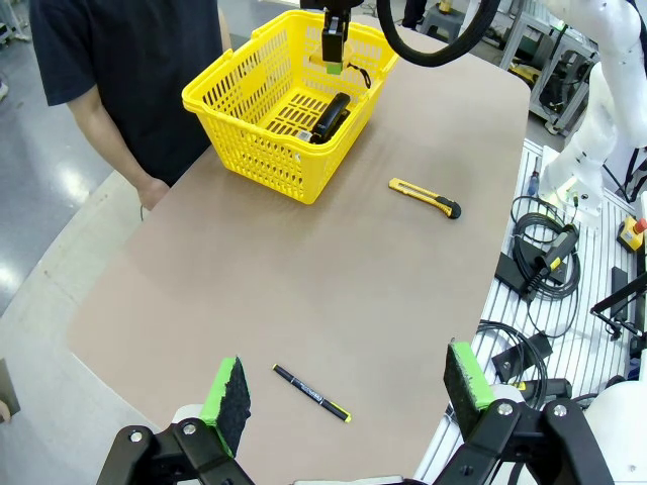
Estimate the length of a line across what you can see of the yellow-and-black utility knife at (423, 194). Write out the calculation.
Physical size ≈ 14.5 cm
Edges: (391, 178), (460, 214)
Size in pixels = √((460 − 391)² + (214 − 178)²) = 78 px
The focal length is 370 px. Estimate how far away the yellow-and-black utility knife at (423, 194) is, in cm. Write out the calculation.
Depth = focal length × physical size / size in pixels = 370 × 14.5 / 78 = 68.8 cm
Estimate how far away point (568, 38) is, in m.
1.490
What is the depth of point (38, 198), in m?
1.651
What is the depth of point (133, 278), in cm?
55.6
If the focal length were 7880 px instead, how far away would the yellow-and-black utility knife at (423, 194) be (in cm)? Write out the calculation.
Depth = focal length × physical size / size in pixels = 7880 × 14.5 / 78 = 1464.9 cm
